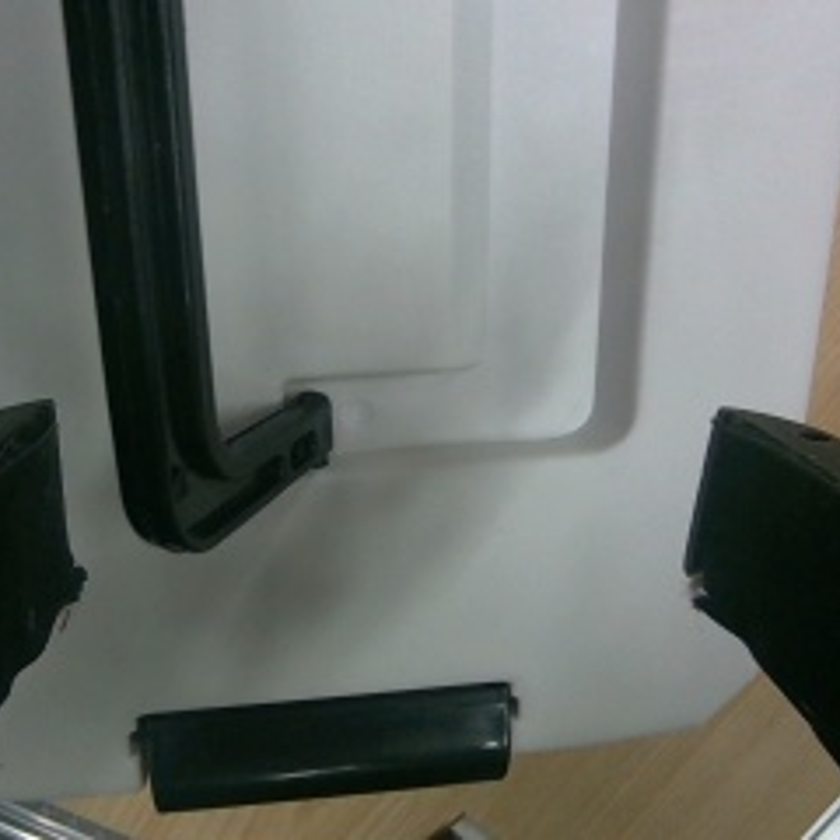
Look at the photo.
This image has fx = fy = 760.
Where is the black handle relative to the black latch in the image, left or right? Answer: Left
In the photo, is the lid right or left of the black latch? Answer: Right
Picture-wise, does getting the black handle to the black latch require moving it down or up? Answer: Down
